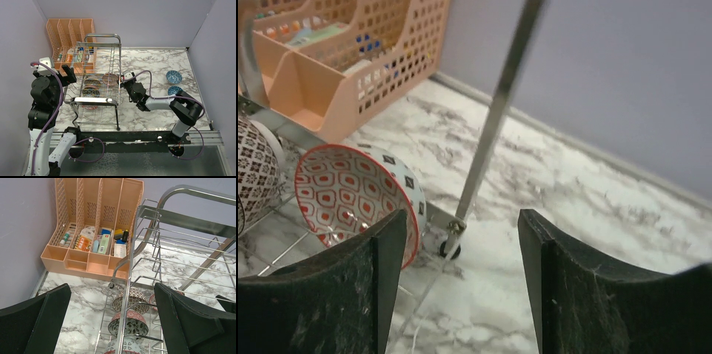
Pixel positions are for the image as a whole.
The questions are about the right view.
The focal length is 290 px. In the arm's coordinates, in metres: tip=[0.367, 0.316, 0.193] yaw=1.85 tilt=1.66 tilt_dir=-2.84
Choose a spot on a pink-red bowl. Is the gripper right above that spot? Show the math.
Pink-red bowl: pixel (349, 199)
Spot straight below the gripper: (424, 327)
Gap right in the image ≈ -0.084 m
Gap up in the image ≈ 0.078 m
Image right, in the arm's axes = (cos(yaw), sin(yaw)) = (cos(1.85), sin(1.85)) = (-0.276, 0.961)
Image up, in the arm's axes = (-sin(yaw), cos(yaw)) = (-0.961, -0.276)
Move = gap right × image right + gap up × image up = -0.084 × (-0.276, 0.961) + 0.078 × (-0.961, -0.276) = (-0.052, -0.102) m
Target = tip + move = (0.367, 0.316) + (-0.052, -0.102) = (0.315, 0.214) m
Distance to move = √((-0.052)² + (-0.102)²) = 0.114 m
Lined up (within 0.02 m)? 0.114 ≥ 0.02, so no
